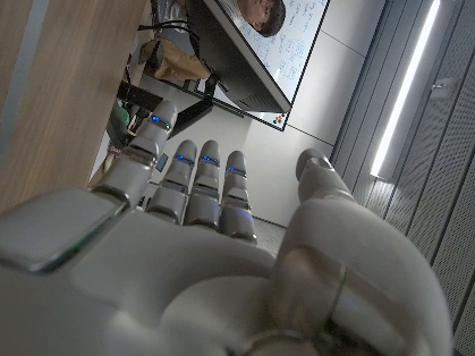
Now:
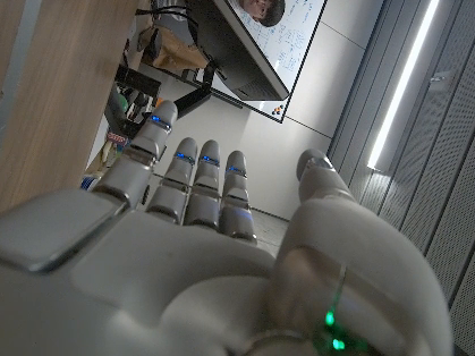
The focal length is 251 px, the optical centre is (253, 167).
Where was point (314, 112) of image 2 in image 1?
[315, 120]
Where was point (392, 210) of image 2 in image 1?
[396, 218]
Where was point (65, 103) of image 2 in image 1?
[66, 124]
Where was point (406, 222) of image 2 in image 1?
[411, 232]
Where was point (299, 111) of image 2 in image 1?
[301, 119]
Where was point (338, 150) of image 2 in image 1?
[340, 157]
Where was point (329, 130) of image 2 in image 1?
[331, 138]
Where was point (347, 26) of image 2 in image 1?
[347, 34]
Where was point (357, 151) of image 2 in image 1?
[359, 158]
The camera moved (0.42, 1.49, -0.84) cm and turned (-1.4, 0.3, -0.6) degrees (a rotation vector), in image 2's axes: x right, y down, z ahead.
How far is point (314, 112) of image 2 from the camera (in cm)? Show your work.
In image 1: (315, 120)
Lens distortion: small, but non-square pixels can throw off triangulation
Depth by eye ≈ 241.2 cm
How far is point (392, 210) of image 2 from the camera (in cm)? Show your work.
In image 1: (396, 218)
Lens distortion: small
Without the rotation = (396, 218) rotated by (1.4, -0.3, 0.6) degrees = (393, 213)
Parallax in y = 213 − 210 = 3 px, too small to triangulate
Depth by eye ≈ 165.9 cm
